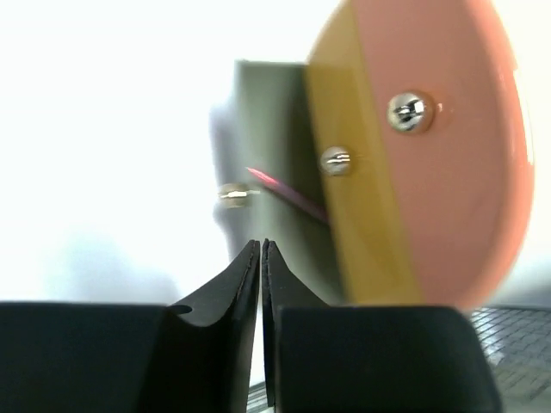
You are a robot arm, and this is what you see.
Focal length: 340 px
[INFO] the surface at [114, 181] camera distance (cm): 33
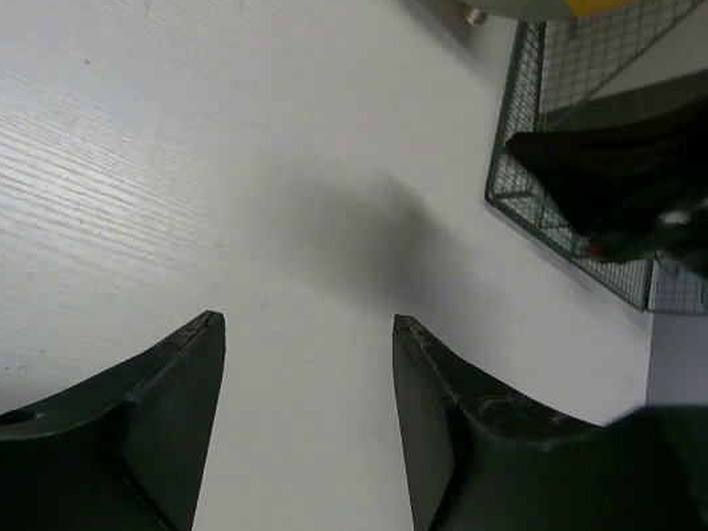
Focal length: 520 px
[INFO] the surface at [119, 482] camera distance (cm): 7
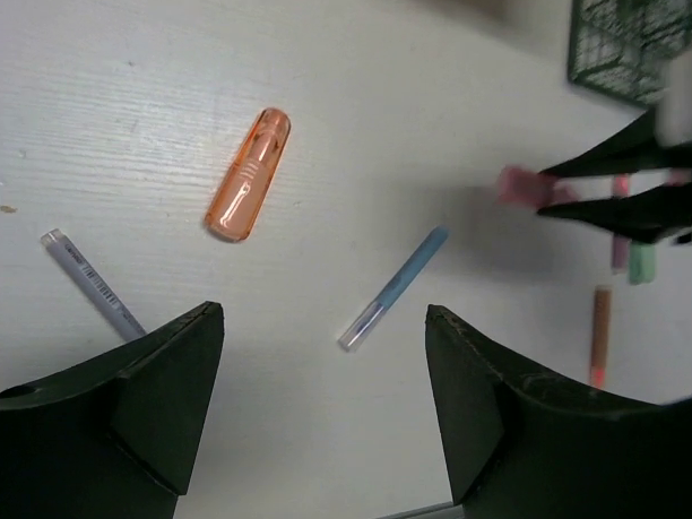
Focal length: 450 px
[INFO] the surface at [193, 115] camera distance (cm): 26
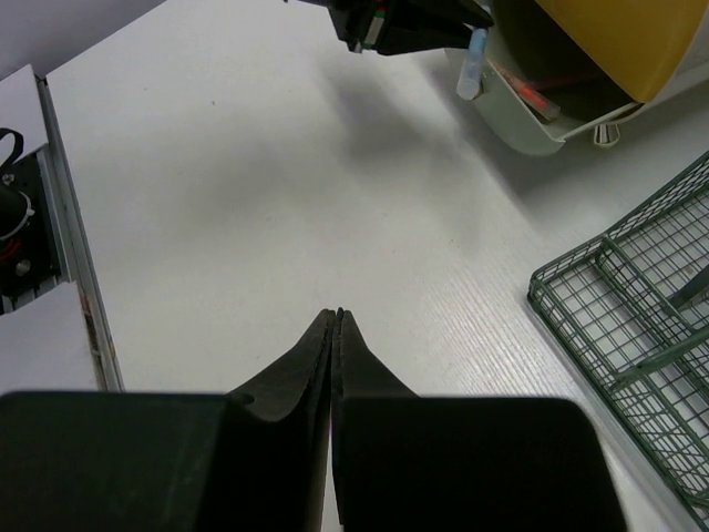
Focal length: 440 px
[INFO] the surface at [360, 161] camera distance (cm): 46
